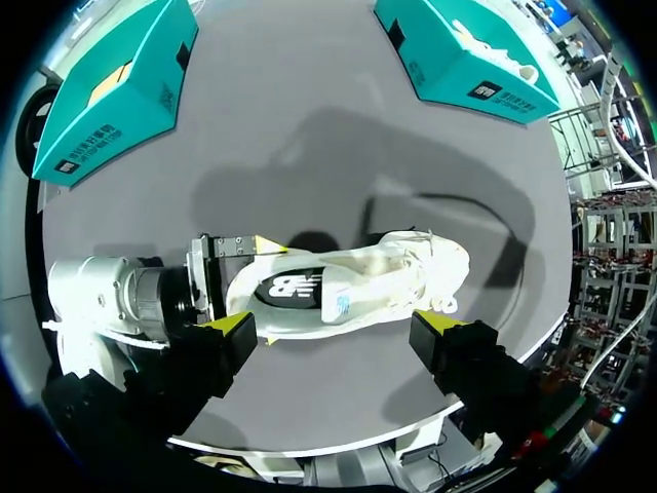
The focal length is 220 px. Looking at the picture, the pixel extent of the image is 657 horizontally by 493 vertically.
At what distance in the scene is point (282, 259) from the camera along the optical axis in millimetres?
187

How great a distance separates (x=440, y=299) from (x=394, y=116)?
10.45 inches

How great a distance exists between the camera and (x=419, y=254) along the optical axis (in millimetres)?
217

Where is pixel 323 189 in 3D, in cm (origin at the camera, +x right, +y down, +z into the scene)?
(-1.2, -6.0, 27.4)

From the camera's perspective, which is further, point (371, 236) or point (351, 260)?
point (371, 236)

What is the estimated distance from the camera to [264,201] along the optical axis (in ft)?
0.867

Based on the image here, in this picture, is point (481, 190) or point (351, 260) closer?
point (351, 260)

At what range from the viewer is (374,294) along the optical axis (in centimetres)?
19.3

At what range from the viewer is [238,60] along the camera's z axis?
25.3 centimetres

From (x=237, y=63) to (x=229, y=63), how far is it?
17 mm

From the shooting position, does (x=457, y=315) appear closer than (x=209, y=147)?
No

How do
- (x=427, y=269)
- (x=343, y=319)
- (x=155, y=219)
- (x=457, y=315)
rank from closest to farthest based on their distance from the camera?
(x=343, y=319)
(x=427, y=269)
(x=155, y=219)
(x=457, y=315)

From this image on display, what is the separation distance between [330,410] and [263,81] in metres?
0.536

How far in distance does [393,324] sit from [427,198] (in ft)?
0.618

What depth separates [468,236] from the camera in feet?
1.004

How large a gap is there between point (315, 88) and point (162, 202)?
11.10 inches

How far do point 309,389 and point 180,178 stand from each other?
1.201 ft

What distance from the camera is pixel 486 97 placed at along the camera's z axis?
0.255 m

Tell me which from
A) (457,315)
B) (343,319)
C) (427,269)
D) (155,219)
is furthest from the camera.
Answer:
(457,315)

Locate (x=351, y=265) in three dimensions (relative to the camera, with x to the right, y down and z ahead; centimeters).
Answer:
(1.6, 2.5, 19.2)

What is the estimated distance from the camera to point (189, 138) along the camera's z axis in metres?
0.247

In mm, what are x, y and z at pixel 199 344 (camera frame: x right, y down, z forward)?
(-51, 41, 65)

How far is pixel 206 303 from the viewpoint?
19.1cm
